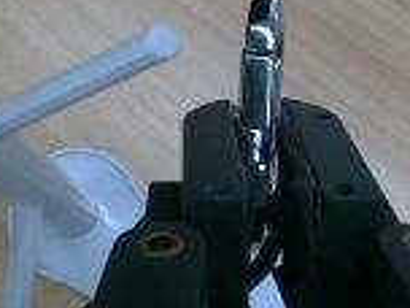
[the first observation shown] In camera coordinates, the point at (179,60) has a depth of 28.6 cm.
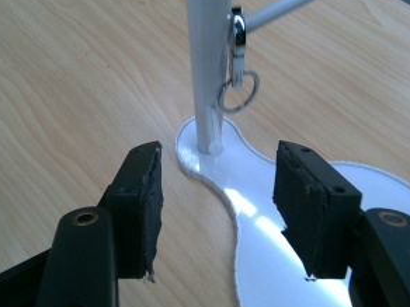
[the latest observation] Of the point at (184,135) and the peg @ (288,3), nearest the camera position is the peg @ (288,3).
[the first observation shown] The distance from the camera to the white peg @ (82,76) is 11.8 cm.
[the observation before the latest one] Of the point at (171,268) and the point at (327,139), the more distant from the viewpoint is the point at (327,139).
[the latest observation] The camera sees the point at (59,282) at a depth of 5.2 cm.
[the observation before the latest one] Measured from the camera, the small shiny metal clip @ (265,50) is 9.2 cm away.
